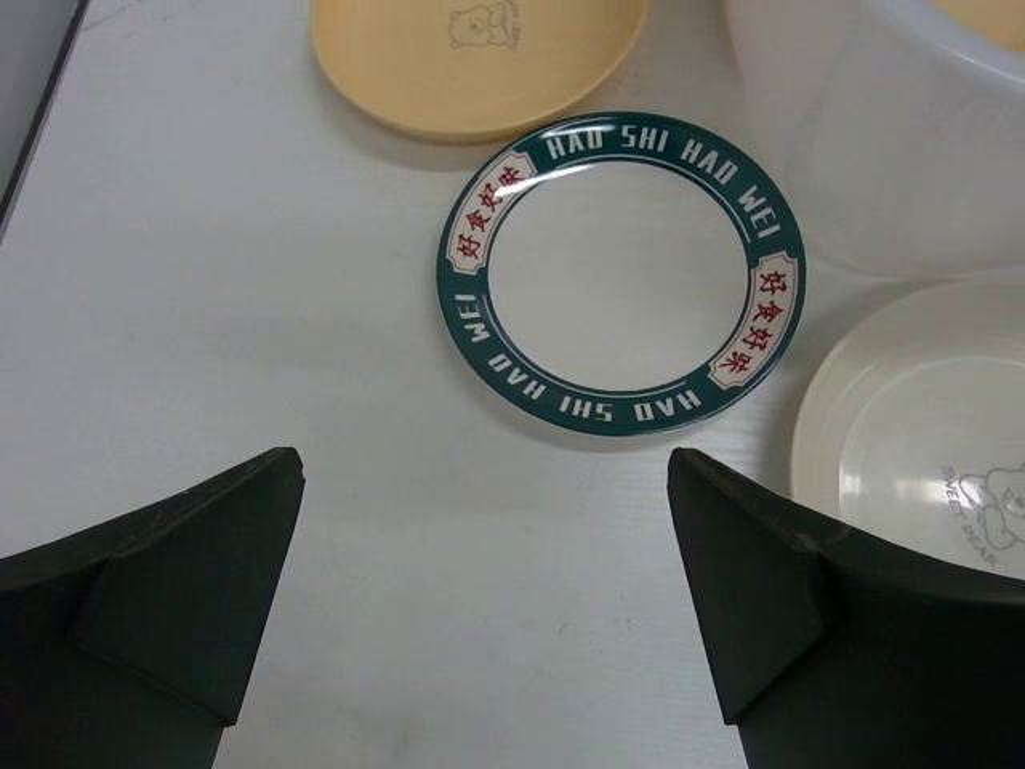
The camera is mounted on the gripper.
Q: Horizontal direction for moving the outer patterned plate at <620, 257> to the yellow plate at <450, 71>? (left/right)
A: Left.
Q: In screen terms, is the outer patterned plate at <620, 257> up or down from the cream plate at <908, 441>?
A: Up.
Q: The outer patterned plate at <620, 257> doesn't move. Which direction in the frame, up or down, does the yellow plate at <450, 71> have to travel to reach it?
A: Down.
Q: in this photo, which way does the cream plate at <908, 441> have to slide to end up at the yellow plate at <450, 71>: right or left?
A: Left.
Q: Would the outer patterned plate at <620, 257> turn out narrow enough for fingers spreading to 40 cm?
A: Yes.
